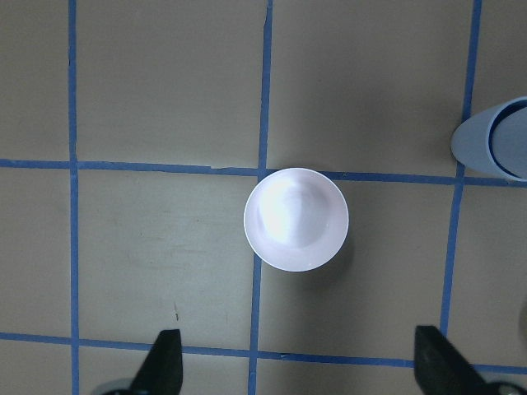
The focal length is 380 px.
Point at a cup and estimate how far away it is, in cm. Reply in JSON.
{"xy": [295, 216], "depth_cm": 47.0}
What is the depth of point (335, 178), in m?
0.47
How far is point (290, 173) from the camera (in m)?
0.44
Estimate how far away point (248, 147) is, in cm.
46.6
